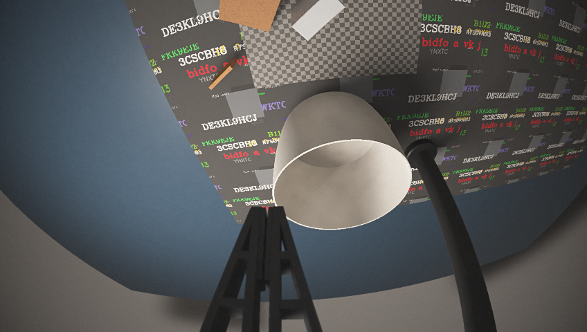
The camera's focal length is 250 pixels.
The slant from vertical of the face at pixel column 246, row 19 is 54 deg.
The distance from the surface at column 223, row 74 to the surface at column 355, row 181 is 14.9 inches.
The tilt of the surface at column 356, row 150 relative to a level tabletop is 0 deg.
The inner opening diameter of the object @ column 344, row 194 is 9.6 inches.
